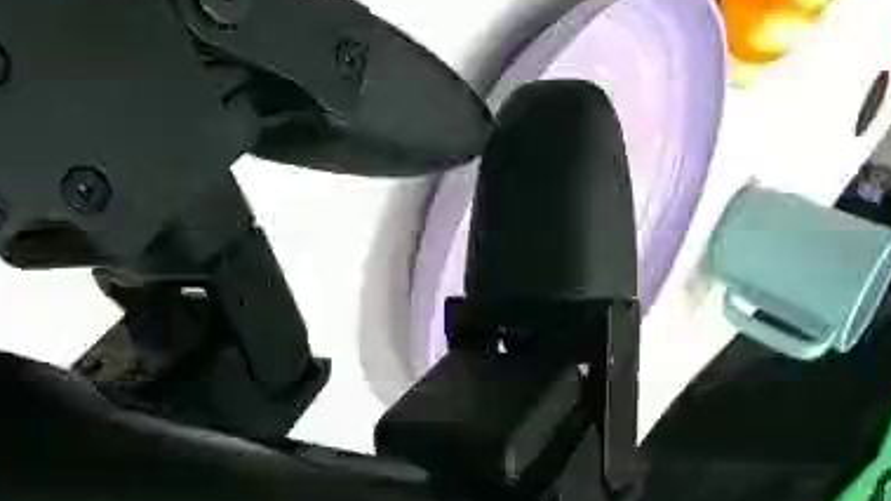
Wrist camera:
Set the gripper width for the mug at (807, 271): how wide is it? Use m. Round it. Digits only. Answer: 0.11
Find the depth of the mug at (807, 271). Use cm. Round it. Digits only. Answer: 53
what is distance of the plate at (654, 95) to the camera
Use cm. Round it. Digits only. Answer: 39
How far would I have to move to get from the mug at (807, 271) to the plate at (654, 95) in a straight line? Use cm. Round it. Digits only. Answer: 19
